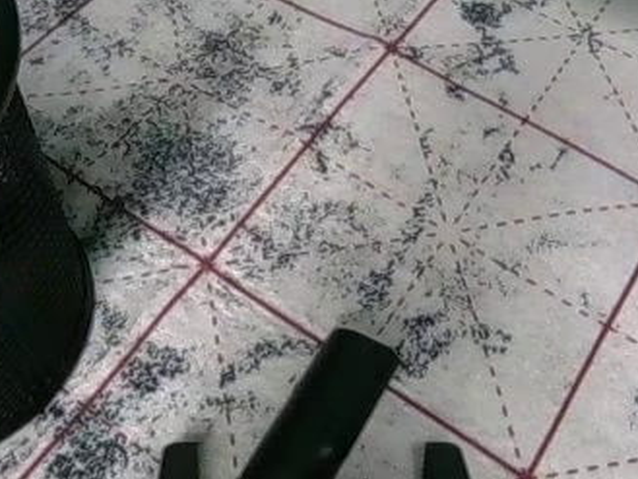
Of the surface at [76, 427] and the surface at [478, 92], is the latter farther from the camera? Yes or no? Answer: Yes
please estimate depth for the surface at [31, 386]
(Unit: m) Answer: The depth is 0.180 m.
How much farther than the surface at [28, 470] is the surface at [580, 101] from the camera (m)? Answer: My estimate is 0.072 m.
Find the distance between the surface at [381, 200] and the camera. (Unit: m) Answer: 0.227 m or so.
